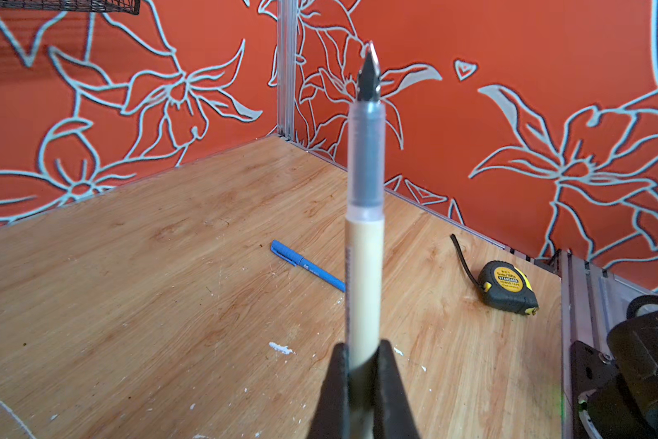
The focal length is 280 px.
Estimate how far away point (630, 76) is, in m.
0.41
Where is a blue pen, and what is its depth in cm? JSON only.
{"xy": [280, 249], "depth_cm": 42.5}
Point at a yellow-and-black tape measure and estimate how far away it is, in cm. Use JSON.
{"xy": [506, 291], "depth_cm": 39.9}
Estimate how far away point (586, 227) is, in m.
0.52
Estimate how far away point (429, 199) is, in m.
0.67
